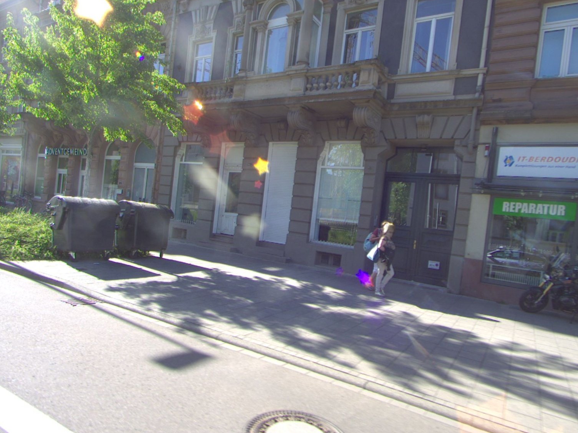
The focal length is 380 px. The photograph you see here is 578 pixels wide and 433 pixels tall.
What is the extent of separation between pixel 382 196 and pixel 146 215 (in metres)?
6.69

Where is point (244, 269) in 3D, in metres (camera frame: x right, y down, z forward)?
(-1.19, 1.36, 10.07)

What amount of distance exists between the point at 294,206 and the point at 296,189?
1.75ft

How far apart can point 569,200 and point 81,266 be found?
10861 mm

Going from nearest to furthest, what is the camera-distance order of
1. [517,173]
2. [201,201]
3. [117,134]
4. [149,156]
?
[517,173]
[117,134]
[201,201]
[149,156]

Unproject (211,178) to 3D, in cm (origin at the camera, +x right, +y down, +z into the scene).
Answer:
(-290, -138, 1441)

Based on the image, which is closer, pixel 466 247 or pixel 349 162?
pixel 466 247

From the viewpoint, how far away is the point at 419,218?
10.9m

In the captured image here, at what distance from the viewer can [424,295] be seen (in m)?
8.86

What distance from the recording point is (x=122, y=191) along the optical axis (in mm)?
17325

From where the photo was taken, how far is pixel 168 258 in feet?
35.0

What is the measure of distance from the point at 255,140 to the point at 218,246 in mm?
3821

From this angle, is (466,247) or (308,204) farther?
(308,204)

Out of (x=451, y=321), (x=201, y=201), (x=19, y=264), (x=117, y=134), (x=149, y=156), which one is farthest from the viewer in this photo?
(x=149, y=156)

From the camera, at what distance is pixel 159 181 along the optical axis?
16.1 m

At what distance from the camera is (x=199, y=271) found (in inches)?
359

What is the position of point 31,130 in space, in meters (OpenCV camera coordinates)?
(-13.40, -4.31, 20.19)

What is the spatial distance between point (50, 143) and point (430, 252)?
66.7 feet

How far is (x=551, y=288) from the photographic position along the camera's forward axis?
777 centimetres

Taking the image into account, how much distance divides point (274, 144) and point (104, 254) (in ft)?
21.4

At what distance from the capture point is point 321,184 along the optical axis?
1234cm

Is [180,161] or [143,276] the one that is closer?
[143,276]

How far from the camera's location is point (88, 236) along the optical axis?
347 inches
